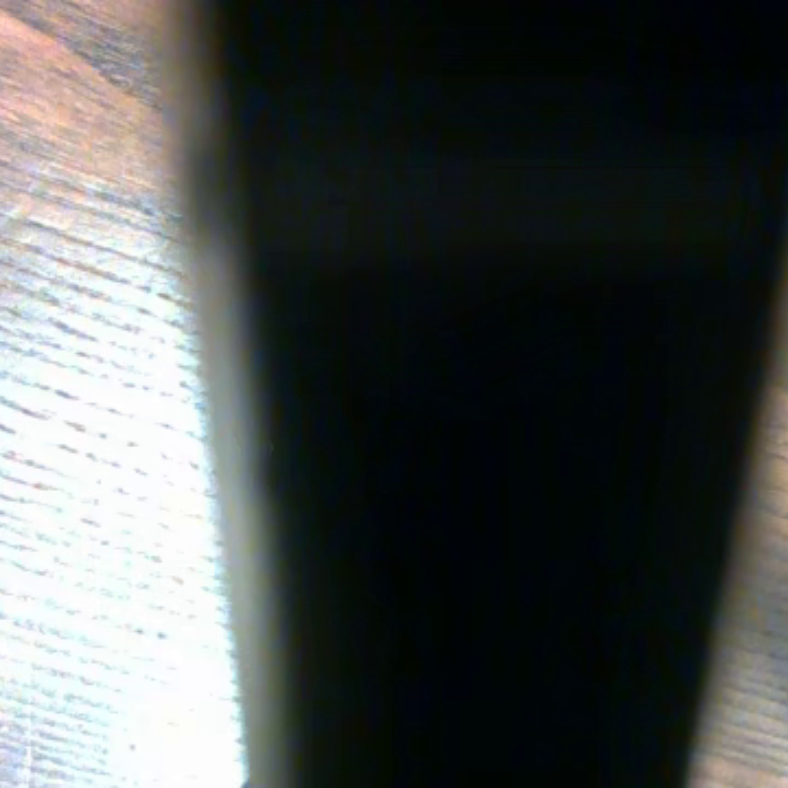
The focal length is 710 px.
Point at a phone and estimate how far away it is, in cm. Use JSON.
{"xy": [487, 438], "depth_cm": 12.2}
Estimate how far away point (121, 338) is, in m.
0.111
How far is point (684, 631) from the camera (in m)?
0.141
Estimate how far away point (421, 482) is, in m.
0.123
